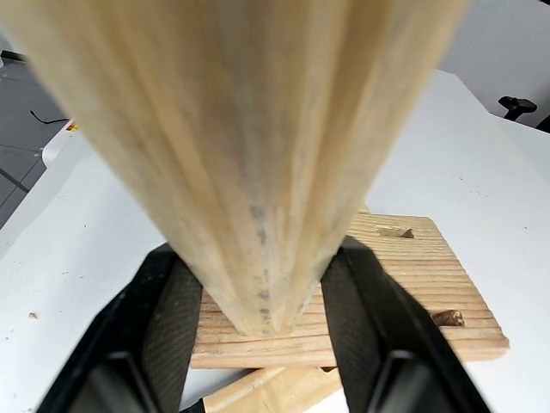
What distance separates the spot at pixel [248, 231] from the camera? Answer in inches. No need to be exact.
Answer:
2 inches
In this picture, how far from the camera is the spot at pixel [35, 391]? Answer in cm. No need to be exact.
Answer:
15 centimetres
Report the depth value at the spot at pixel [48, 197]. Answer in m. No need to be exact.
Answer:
0.24 metres
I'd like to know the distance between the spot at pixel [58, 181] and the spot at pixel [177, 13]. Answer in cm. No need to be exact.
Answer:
29 centimetres
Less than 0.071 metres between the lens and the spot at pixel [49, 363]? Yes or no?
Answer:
no
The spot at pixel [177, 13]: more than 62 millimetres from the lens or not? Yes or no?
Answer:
no
